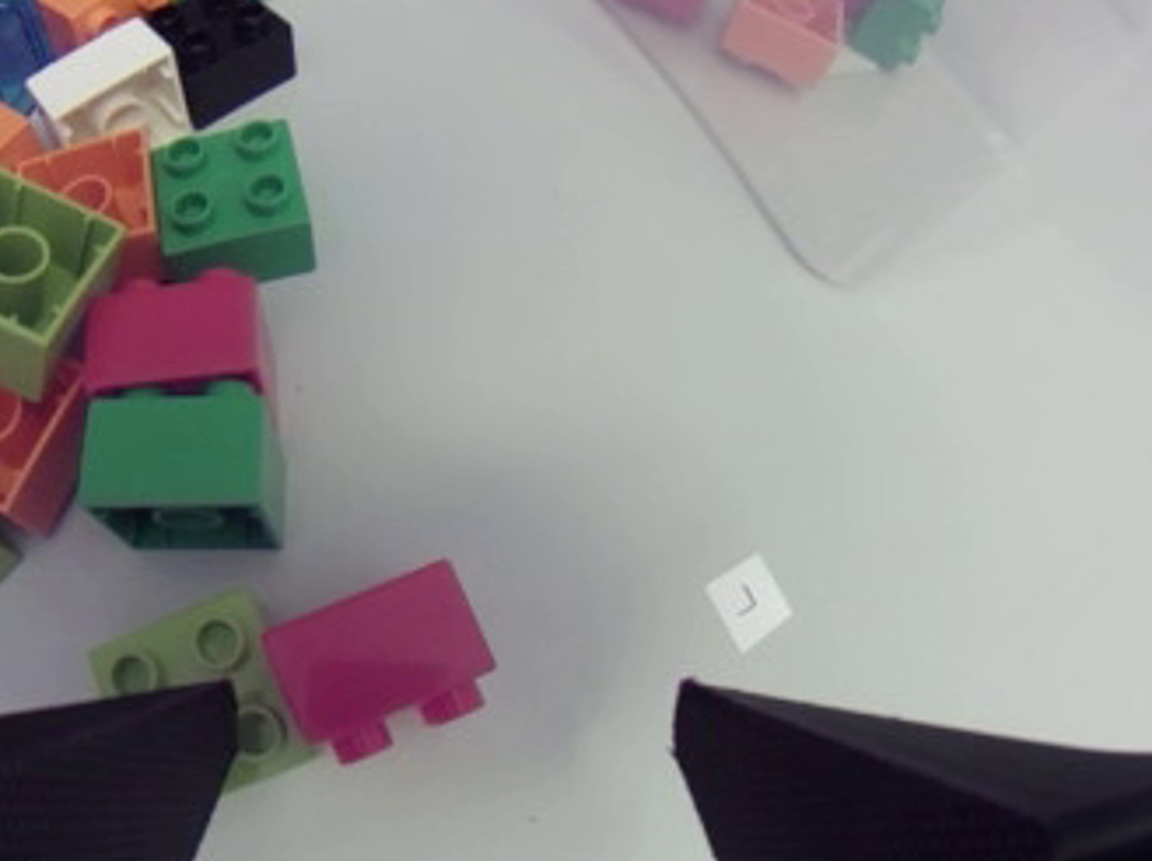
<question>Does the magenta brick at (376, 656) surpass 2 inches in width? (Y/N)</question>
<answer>N</answer>
